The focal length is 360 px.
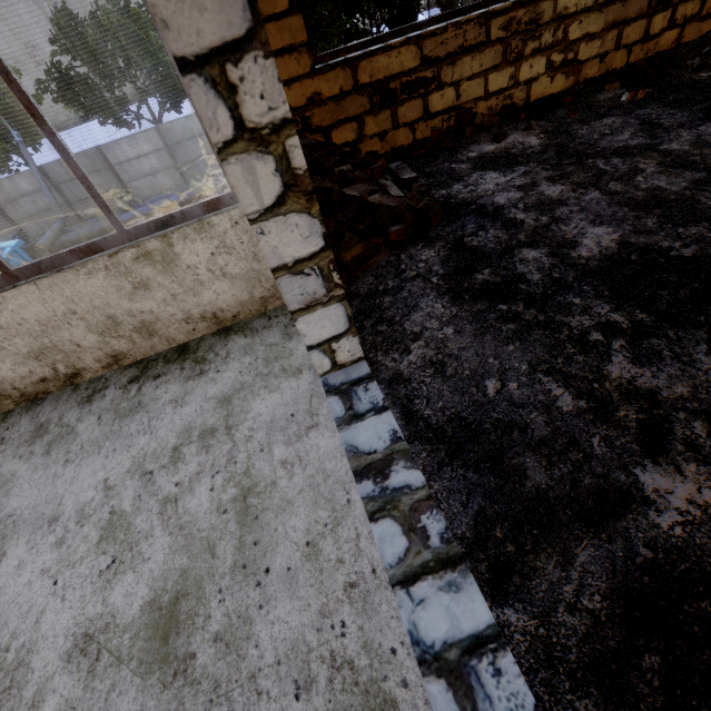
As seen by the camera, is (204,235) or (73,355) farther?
(73,355)

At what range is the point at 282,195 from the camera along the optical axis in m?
1.45

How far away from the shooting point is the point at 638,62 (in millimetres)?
4330

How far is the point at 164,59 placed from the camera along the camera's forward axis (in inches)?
722

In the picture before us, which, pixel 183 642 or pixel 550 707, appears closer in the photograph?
pixel 550 707

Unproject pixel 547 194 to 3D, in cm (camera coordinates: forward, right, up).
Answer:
(307, 166, 140)

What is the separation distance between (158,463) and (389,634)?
4.95ft

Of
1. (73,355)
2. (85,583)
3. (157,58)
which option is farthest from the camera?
(157,58)

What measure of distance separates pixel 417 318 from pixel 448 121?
12.1 ft

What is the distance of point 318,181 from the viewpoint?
3.07 meters

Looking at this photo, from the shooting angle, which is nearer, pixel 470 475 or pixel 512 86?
pixel 470 475

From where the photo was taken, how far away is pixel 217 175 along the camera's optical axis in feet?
59.0

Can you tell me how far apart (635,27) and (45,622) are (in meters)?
7.93

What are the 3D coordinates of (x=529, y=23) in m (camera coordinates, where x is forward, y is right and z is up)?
(4.19, 2.04, 3.91)

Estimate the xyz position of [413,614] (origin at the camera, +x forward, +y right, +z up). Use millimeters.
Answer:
(1294, 209, -939)

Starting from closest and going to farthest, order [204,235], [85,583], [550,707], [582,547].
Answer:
[550,707]
[582,547]
[85,583]
[204,235]

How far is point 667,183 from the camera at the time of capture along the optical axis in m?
2.79

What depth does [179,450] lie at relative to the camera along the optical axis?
207 centimetres

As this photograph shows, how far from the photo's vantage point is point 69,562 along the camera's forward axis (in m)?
1.74

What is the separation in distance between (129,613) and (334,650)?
92 cm

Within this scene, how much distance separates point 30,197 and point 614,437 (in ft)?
82.3

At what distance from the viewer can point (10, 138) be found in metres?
20.0

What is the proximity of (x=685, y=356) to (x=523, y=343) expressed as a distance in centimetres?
72
